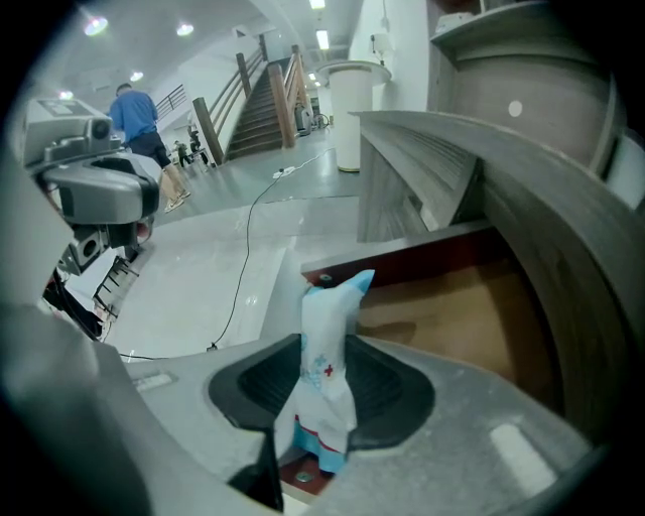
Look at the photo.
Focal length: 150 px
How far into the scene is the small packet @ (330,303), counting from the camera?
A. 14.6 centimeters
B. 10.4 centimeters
B. 10.4 centimeters
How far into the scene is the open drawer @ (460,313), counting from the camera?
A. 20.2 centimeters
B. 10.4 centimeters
B. 10.4 centimeters
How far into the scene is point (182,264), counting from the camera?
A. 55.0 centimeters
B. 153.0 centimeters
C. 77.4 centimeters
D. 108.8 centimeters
D. 108.8 centimeters
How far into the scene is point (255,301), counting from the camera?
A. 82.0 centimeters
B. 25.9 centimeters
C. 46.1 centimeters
A. 82.0 centimeters
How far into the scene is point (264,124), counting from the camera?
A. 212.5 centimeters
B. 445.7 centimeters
A. 212.5 centimeters
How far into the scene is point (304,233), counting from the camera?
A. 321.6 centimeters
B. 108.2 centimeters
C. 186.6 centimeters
B. 108.2 centimeters
